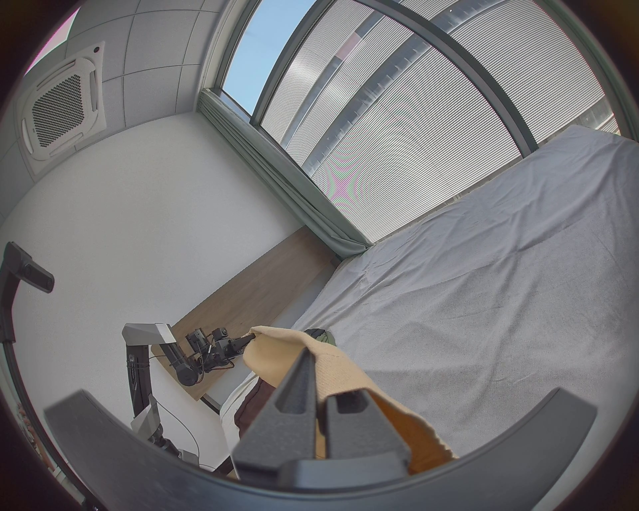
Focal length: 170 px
Q1. Does point column 443, row 213 lie beyond 2 metres of the camera? Format: JSON
A1. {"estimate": false}

Q2. Does point column 267, row 256 lie beyond 0.6 metres of the camera? Format: JSON
A2. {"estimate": true}

Q3. Does point column 212, row 118 lie beyond 3 metres of the camera? Format: JSON
A3. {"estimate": false}

Q4. Does point column 261, row 114 lie beyond 0.8 metres of the camera? Format: JSON
A4. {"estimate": true}

Q5. Does point column 302, row 205 lie beyond 0.8 metres of the camera? Format: JSON
A5. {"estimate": true}

Q6. Does point column 371, row 163 lie beyond 2 metres of the camera? Format: JSON
A6. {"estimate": false}

Q7. How far does the camera sit from point column 227, row 221 (m)? No need to be exact. Format: JSON
A7. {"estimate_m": 1.2}

